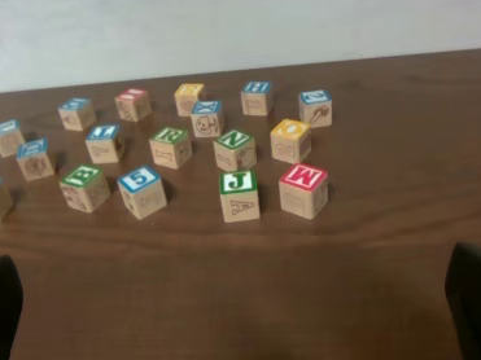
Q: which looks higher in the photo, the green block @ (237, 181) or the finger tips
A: The green block @ (237, 181)
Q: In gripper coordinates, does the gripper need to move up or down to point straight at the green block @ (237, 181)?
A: Down
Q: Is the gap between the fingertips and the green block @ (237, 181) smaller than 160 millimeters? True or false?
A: False
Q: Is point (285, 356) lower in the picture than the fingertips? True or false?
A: True
